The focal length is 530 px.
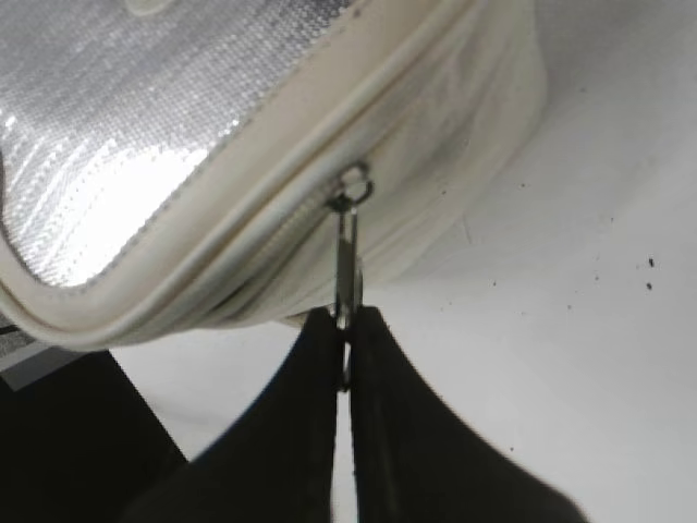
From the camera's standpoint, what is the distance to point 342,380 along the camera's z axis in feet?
0.355

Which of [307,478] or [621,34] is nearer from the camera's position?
[307,478]

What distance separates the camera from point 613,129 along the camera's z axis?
196 millimetres

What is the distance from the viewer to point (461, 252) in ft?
0.698

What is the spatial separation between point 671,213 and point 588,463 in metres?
0.094

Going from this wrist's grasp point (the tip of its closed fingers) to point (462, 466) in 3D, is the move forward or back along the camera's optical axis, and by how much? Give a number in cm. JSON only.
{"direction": "back", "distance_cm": 5.7}

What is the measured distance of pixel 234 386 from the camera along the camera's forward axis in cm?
24.8

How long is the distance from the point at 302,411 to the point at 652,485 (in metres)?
0.169

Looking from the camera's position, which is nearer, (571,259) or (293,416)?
(293,416)

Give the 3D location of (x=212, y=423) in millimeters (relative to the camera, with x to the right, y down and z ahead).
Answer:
(-65, 85, 253)

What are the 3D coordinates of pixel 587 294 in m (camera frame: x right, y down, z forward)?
(0.087, 0.019, 0.197)

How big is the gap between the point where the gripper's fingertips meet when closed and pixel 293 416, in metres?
0.044

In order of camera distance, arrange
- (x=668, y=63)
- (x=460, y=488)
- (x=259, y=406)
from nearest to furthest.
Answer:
1. (x=460, y=488)
2. (x=259, y=406)
3. (x=668, y=63)

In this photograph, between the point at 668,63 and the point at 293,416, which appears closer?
the point at 293,416

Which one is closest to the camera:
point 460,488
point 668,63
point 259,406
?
point 460,488

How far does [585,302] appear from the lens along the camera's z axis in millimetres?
197

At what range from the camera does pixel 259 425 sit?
0.248 feet

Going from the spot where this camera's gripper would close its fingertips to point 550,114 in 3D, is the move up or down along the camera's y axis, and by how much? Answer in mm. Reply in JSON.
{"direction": "up", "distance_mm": 73}

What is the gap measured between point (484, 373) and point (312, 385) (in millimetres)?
139

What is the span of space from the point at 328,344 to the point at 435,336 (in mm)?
124

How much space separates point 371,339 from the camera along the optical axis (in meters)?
0.101

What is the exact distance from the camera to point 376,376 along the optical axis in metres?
0.089

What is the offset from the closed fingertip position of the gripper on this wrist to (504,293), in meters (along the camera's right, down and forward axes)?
(0.061, -0.005, 0.086)

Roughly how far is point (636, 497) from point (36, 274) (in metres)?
0.202

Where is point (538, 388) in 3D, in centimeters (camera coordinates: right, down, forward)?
(7.0, 5.5, 20.2)

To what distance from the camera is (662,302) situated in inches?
7.43

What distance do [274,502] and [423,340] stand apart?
0.540 ft
